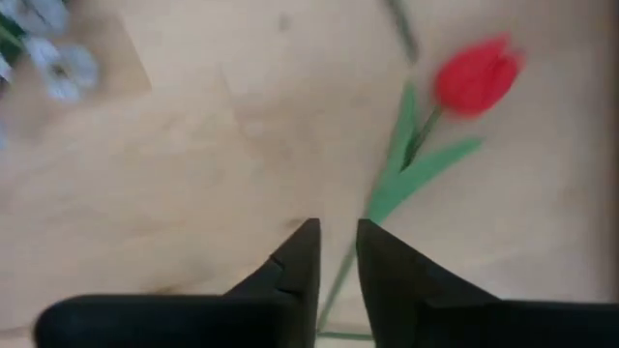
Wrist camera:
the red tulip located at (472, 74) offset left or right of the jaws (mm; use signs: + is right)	89
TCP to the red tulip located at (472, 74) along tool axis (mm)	106
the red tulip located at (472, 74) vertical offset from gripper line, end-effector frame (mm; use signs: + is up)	47
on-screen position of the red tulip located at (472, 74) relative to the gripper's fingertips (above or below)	above
